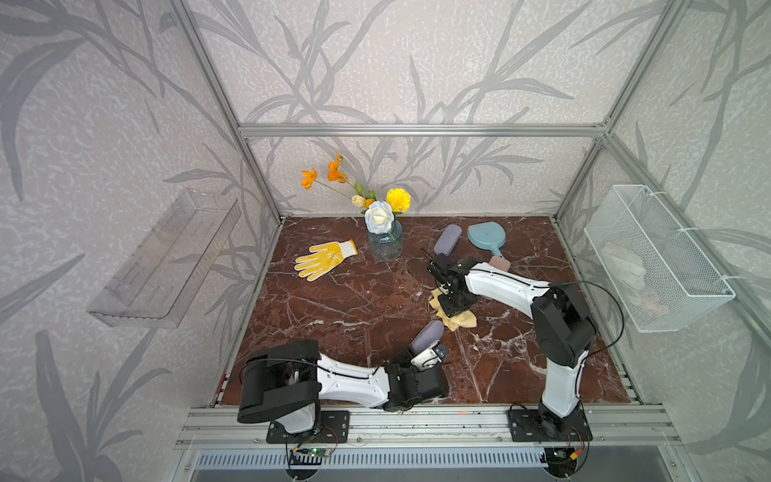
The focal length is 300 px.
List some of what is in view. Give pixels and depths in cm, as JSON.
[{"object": "yellow work glove", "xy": [323, 257], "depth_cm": 109.5}, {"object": "glass vase with flowers", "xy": [384, 227], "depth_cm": 78.0}]
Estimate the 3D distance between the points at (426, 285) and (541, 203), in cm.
62.4
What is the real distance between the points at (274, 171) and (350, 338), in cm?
67.3
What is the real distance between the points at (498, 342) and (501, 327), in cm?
4.9
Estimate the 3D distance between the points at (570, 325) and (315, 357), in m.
0.435
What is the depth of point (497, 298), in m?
0.612
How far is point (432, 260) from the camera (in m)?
0.778
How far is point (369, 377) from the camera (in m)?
0.544
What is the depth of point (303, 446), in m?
0.723
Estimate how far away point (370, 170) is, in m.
1.107
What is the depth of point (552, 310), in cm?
50.2
